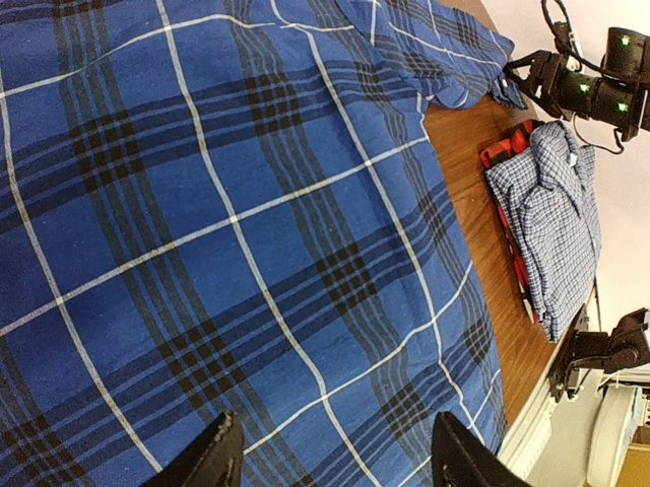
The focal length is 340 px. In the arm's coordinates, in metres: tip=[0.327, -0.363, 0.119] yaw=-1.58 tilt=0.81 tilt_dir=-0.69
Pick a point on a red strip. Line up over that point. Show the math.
Red strip: at (503, 152)
Where the gripper would land: (238, 375)
Error right in the picture ≈ 0.284 m
Error up in the picture ≈ 0.212 m
Picture right, in the arm's axes = (cos(yaw), sin(yaw)) = (cos(-1.58), sin(-1.58)) = (-0.009, -1.000)
Picture up, in the arm's axes = (-sin(yaw), cos(yaw)) = (1.000, -0.009)
Move = error right * picture right + error up * picture up = 0.284 * (-0.009, -1.000) + 0.212 * (1.000, -0.009) = (0.209, -0.286) m
New position = tip + move = (0.327, -0.363) + (0.209, -0.286) = (0.536, -0.649) m
Distance to move = sqrt(0.209^2 + (-0.286)^2) = 0.354 m
Lined up before the move (within 0.02 m)? 0.354 >= 0.02, so no
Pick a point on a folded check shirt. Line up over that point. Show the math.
Folded check shirt: at (554, 224)
Where the gripper would land: (238, 375)
Error right in the picture ≈ 0.333 m
Error up in the picture ≈ 0.128 m
Picture right, in the arm's axes = (cos(yaw), sin(yaw)) = (cos(-1.58), sin(-1.58)) = (-0.009, -1.000)
Picture up, in the arm's axes = (-sin(yaw), cos(yaw)) = (1.000, -0.009)
Move = error right * picture right + error up * picture up = 0.333 * (-0.009, -1.000) + 0.128 * (1.000, -0.009) = (0.125, -0.334) m
New position = tip + move = (0.327, -0.363) + (0.125, -0.334) = (0.452, -0.697) m
Distance to move = sqrt(0.125^2 + (-0.334)^2) = 0.357 m
Lined up before the move (within 0.02 m)? 0.357 >= 0.02, so no
